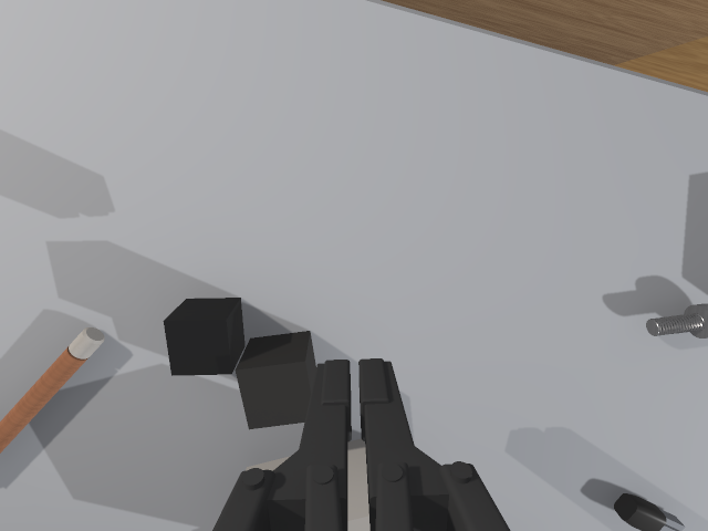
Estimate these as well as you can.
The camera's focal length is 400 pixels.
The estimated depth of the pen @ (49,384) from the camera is 17.3 centimetres.
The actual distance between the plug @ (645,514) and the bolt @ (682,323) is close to 10.6 centimetres.
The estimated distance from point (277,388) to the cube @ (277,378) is 0.4 centimetres.
